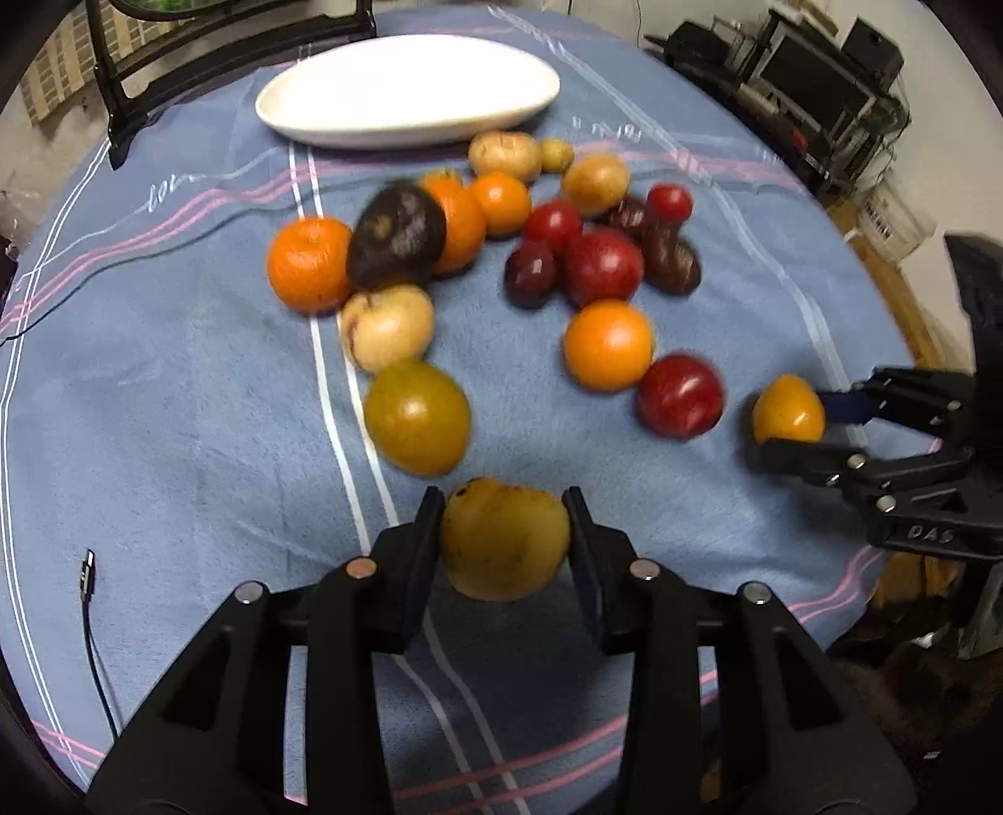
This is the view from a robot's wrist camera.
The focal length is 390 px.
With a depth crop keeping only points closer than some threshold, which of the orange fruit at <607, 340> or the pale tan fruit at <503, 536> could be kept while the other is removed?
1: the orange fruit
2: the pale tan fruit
2

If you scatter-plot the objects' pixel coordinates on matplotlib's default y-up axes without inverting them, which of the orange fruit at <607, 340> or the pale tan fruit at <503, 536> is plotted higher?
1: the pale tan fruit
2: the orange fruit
1

